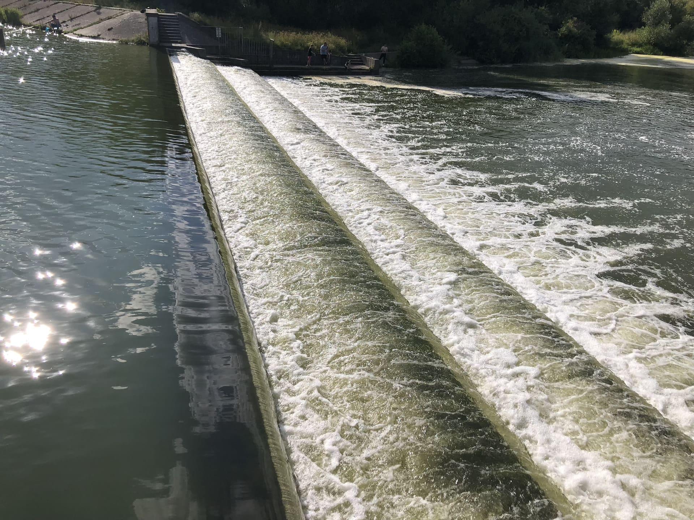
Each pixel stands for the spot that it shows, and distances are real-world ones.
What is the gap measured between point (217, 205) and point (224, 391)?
12.9ft

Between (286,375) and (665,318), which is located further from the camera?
(665,318)

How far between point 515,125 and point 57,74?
39.3ft

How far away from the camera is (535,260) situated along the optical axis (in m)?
6.36

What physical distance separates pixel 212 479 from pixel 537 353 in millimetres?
2797

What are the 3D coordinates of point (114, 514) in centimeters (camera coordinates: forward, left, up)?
(279, 122, -134)

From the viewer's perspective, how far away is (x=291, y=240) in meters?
5.91

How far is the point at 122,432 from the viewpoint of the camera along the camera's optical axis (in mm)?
3324

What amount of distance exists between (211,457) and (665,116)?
1657 centimetres

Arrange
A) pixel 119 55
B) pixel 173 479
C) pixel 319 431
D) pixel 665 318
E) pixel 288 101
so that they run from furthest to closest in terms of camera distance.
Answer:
pixel 119 55, pixel 288 101, pixel 665 318, pixel 319 431, pixel 173 479

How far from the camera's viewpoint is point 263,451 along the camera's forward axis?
325cm

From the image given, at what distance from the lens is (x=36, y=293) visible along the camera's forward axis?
14.9 feet

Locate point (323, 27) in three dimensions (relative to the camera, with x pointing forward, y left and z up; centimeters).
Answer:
(3155, 139, 1382)

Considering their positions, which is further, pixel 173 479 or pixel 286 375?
pixel 286 375

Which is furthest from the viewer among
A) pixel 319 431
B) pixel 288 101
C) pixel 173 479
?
pixel 288 101

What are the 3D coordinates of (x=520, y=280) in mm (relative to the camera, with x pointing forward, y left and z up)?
(5895, -1924, -223)

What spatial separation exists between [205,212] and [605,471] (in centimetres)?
502

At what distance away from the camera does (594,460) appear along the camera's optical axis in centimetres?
354

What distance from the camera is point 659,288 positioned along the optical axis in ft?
19.3

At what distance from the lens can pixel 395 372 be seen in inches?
155

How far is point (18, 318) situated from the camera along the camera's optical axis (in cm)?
421

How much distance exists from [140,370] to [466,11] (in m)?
30.6
